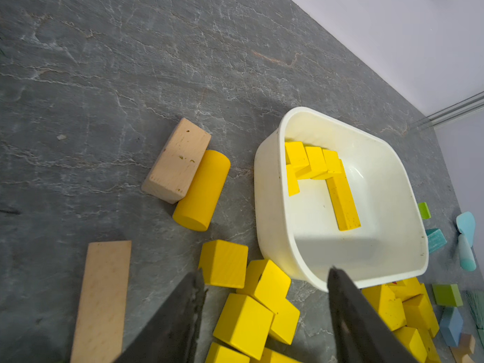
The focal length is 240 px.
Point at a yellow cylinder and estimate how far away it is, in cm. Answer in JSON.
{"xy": [193, 211], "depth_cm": 18.2}
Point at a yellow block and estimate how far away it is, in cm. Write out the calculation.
Pixel: (244, 321)
Edges: (220, 314), (268, 334)
Apparent size = √((268 − 220)² + (334 − 314)²) = 52 px
Real size ≈ 3.9 cm
Distance = focal length × real size / apparent size = 240 × 3.9 / 52 = 18.0 cm
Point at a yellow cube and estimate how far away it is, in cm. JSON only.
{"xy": [268, 281], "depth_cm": 19.5}
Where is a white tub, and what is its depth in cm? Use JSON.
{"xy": [381, 254], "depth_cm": 33.6}
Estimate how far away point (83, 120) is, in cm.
18.3
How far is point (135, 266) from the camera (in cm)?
17.1
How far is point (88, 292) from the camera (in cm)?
14.1
